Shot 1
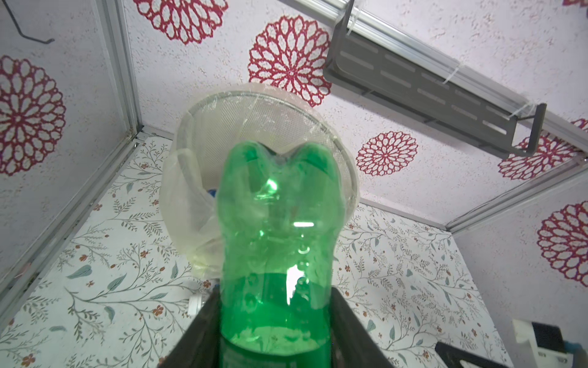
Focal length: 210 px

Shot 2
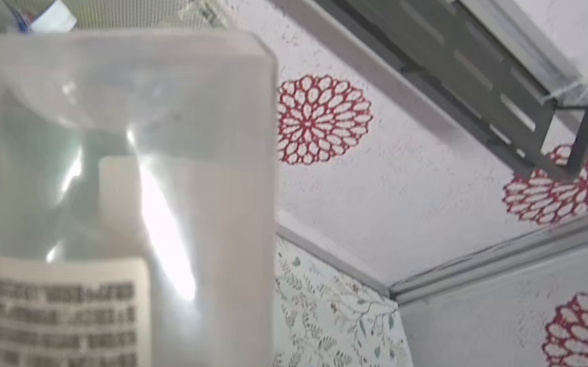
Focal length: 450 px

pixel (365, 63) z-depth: 614 mm
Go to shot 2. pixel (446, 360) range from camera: 929 mm
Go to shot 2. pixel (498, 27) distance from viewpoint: 554 mm
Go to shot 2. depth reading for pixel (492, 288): 927 mm
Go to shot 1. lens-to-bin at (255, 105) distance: 362 mm
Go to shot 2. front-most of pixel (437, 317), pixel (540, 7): Pixel (540, 7)
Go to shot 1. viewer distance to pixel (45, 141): 369 mm
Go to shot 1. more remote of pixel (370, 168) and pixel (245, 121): Pixel (370, 168)
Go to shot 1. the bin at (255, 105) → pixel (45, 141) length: 383 mm
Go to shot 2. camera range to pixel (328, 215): 837 mm
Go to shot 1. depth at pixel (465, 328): 550 mm
